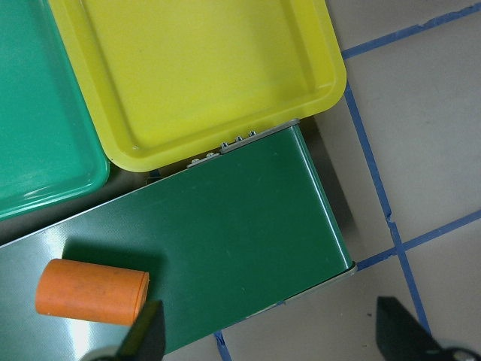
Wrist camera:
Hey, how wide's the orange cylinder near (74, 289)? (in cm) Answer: About 4.5cm, judging by the image.
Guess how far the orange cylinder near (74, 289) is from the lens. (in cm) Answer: Somewhere near 29.2cm.
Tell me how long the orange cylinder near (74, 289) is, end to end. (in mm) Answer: I'd guess 88mm.
